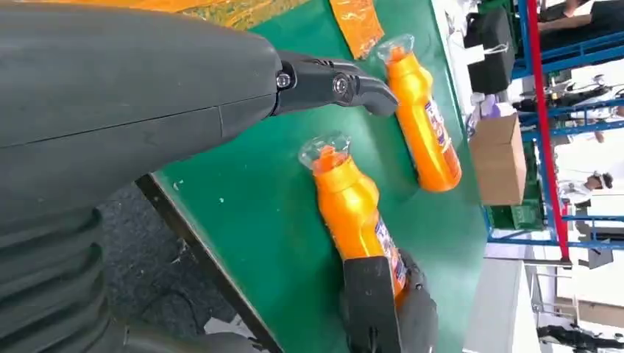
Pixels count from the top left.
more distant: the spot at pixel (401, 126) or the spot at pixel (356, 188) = the spot at pixel (401, 126)
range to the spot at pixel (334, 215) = 379 millimetres
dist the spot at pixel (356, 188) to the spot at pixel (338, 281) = 148 millimetres
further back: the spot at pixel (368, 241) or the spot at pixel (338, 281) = the spot at pixel (338, 281)
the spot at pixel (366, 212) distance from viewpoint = 375 millimetres
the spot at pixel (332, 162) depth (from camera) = 371 millimetres
